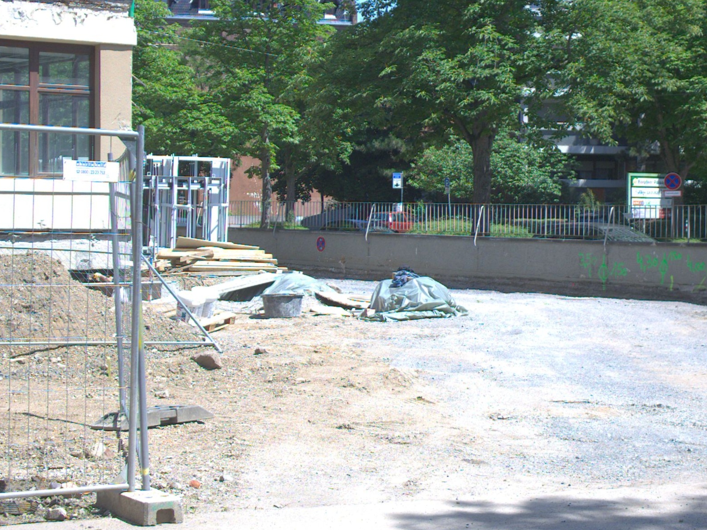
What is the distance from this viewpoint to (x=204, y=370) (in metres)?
15.5

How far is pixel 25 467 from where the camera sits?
9645mm

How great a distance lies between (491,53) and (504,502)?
2944 centimetres

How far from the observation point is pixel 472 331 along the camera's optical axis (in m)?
21.5

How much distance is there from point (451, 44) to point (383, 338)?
20323mm

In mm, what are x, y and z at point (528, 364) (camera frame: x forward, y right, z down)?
(17341, 1958, 1113)

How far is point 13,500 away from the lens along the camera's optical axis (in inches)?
307

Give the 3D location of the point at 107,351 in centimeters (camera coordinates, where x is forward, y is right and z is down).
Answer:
(1664, -264, 92)

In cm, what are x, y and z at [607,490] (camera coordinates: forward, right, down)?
(928, 152, 134)

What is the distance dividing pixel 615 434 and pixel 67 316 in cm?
709

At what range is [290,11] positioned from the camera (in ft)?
161

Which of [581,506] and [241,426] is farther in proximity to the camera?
[241,426]

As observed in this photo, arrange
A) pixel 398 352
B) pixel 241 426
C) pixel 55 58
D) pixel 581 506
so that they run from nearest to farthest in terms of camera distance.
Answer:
pixel 581 506
pixel 241 426
pixel 398 352
pixel 55 58

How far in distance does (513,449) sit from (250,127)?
3673cm

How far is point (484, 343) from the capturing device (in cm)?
1945

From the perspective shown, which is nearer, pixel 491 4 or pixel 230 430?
pixel 230 430

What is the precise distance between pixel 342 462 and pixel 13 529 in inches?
109

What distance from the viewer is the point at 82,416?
1197 cm

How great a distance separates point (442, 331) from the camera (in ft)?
71.7

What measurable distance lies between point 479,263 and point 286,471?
25927 mm

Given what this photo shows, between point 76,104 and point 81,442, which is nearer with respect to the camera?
point 81,442

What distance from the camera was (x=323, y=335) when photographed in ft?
66.5

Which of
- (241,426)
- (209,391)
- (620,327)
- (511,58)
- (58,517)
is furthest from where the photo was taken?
(511,58)
